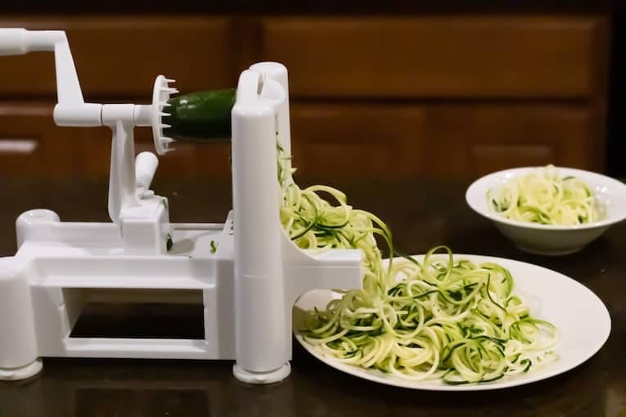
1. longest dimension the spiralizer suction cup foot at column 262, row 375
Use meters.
0.05
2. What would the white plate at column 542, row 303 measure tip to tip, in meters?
0.27
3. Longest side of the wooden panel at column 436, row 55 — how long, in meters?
0.49
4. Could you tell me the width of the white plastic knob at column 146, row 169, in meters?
0.02
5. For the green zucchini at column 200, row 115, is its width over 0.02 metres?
yes
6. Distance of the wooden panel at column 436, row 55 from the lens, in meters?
2.23
